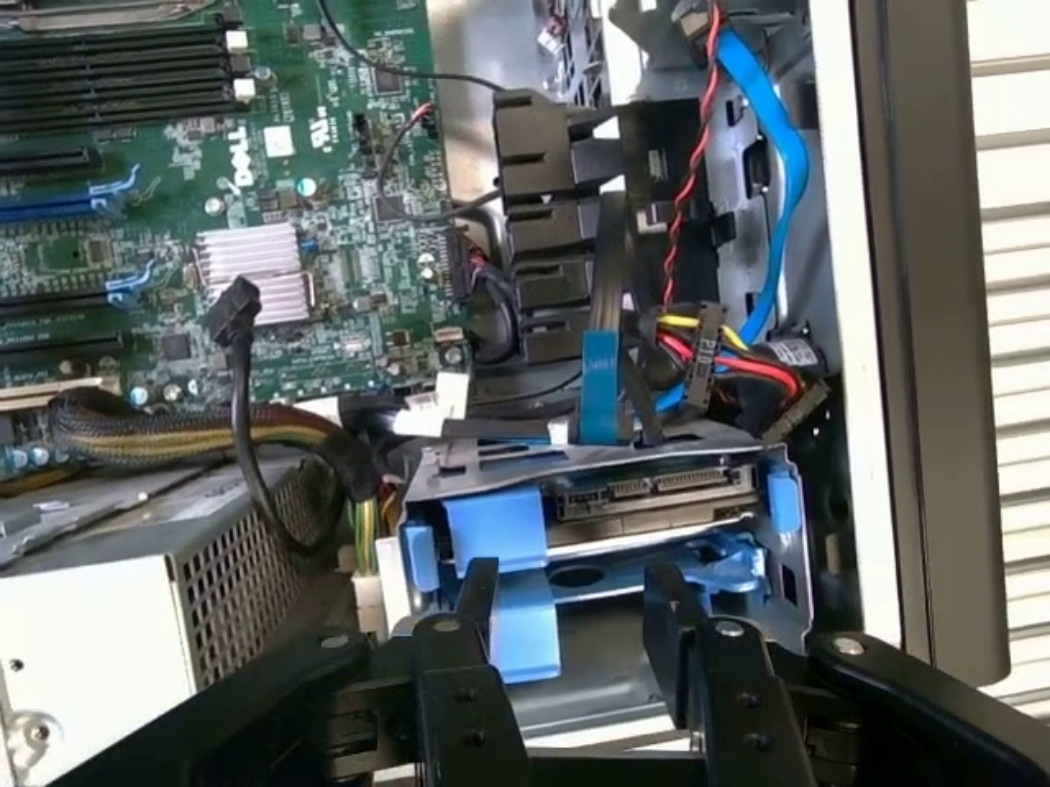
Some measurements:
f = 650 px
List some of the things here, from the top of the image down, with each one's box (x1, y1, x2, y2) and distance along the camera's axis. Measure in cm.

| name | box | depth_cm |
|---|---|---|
| green motherboard | [0, 0, 469, 477] | 29.1 |
| silver heat sink | [197, 223, 312, 326] | 28.9 |
| black power connector cable | [205, 277, 381, 556] | 23.5 |

